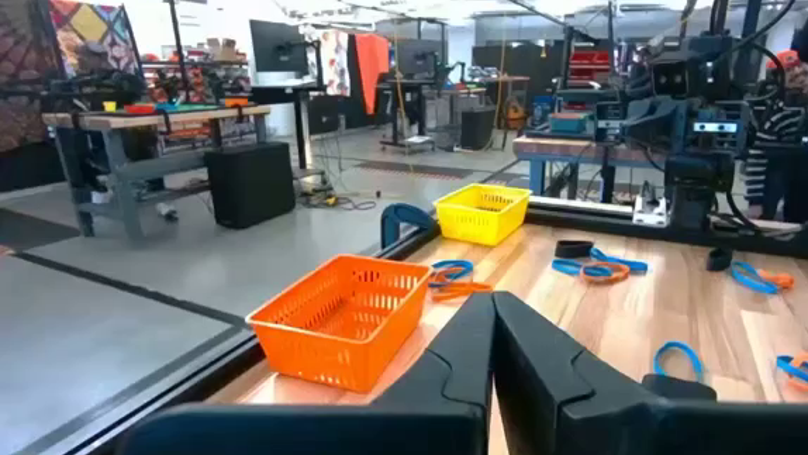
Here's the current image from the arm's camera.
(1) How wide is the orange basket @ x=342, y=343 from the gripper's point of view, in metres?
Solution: 0.126 m
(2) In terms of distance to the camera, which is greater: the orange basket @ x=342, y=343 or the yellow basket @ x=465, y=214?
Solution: The yellow basket is farther.
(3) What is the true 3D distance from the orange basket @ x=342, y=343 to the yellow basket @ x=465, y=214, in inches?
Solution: Somewhere around 14.2 in.
